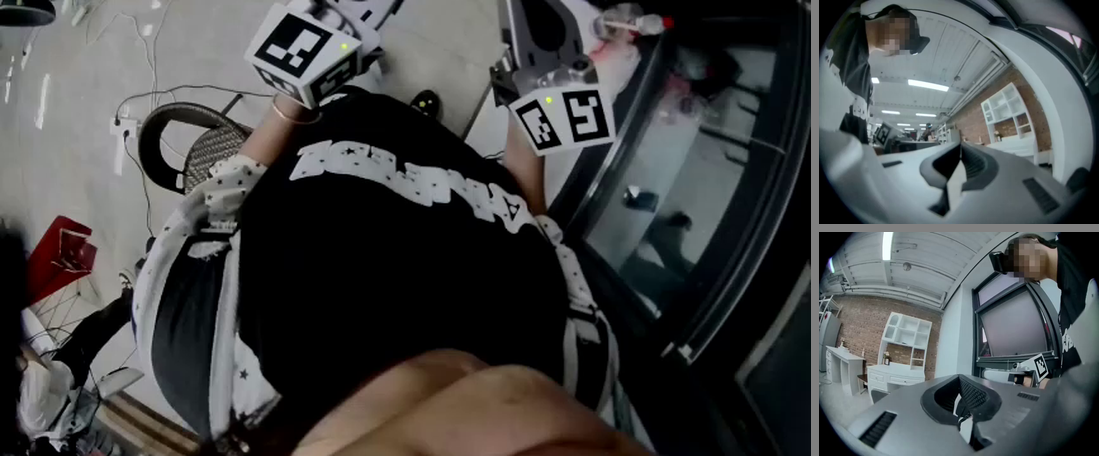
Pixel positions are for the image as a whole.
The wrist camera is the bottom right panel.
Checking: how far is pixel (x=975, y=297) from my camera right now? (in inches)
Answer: It's about 45.8 inches away.
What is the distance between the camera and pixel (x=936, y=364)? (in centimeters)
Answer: That's 161.4 centimeters.
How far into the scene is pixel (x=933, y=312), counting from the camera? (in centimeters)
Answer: Maybe 186.8 centimeters.
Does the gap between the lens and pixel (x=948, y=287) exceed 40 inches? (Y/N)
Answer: Y
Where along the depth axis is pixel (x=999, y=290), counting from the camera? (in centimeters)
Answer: Looks like 77.2 centimeters.
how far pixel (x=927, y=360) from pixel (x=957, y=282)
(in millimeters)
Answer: Straight line: 2050 millimeters.
